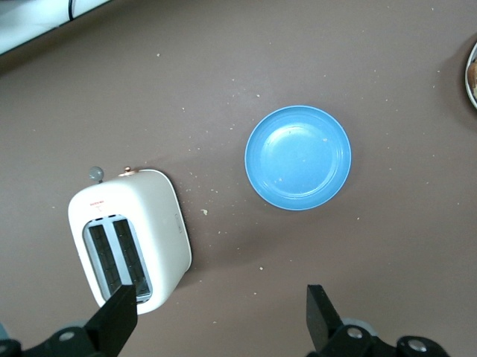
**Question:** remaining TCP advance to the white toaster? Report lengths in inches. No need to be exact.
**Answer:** 12in

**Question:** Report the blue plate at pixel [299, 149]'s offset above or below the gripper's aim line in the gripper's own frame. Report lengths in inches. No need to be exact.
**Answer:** 4in up

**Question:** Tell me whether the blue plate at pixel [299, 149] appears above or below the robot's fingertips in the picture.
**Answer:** above

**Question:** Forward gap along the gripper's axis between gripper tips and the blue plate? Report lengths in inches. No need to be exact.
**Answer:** 16in

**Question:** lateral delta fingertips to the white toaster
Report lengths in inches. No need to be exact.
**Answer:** 7in left

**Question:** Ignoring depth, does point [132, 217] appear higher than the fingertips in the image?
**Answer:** yes

